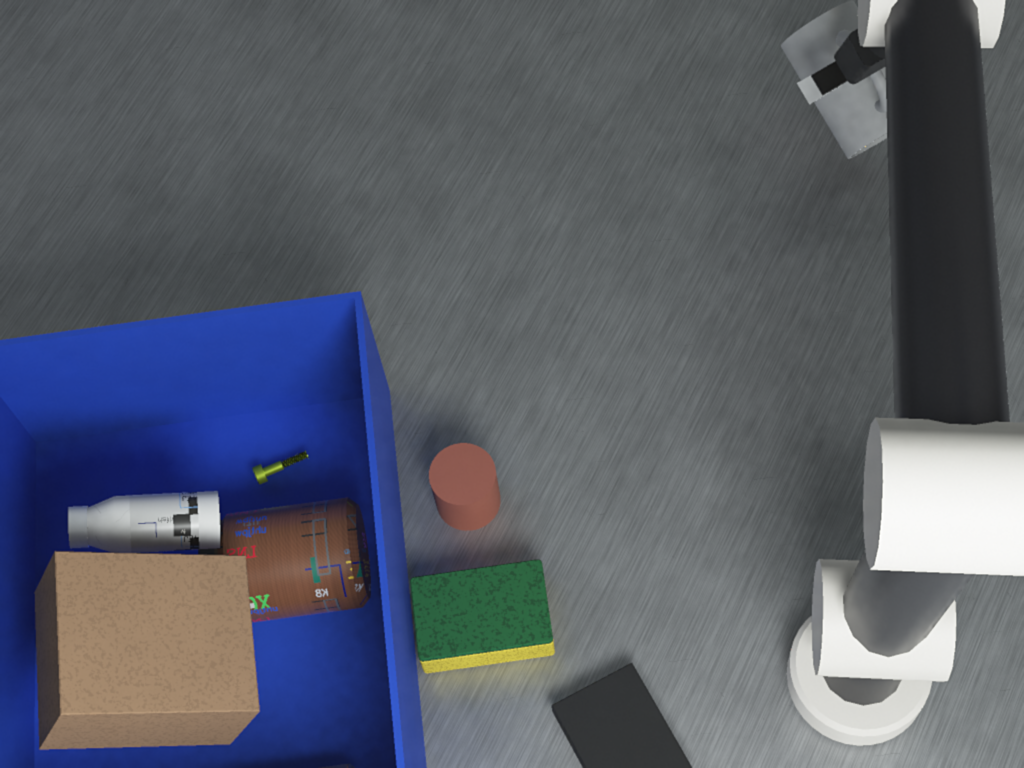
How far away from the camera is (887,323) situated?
1.40 meters

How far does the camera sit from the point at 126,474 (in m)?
1.38

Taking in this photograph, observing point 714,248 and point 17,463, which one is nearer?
point 17,463

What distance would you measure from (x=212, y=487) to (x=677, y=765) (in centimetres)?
43.4

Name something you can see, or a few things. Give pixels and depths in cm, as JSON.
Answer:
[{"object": "sponge", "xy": [481, 616], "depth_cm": 127.0}, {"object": "box", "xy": [144, 650], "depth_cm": 113.3}]

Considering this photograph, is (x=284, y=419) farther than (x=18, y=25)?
No

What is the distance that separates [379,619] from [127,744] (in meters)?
0.23

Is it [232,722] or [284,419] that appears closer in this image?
[232,722]

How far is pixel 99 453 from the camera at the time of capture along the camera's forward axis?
1.39 m

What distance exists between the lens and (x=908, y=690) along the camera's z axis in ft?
4.03

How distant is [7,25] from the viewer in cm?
159.1

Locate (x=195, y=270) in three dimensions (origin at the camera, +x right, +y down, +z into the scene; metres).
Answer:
(-0.274, -0.098, 1.462)

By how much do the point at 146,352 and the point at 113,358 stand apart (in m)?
0.03

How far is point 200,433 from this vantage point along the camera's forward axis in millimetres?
1390

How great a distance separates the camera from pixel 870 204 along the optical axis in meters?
1.45

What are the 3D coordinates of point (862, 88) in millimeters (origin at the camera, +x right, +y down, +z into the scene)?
(285, -241, 1376)

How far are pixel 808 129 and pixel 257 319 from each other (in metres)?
0.54

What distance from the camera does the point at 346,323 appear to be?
1278 millimetres
